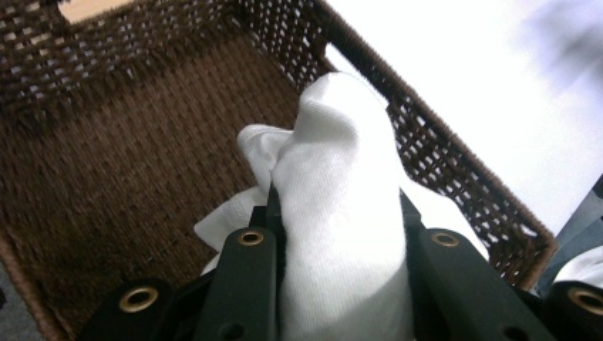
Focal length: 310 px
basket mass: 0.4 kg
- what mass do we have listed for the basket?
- The basket's mass is listed as 0.4 kg.
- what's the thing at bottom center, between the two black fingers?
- It's a bunched-up piece of white fabric.
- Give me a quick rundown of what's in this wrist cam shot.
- A black gripper with brass-colored rings is holding a bunched-up piece of white fabric. Under and behind it is a brown woven basket, with a plain white surface at the upper right.
- depth from camera for the point near 342,213
- 8 cm.
- What's the range from the camera to pixel 184,91?
- 33 cm.
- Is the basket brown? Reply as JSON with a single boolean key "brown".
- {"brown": true}
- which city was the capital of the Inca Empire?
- Cusco
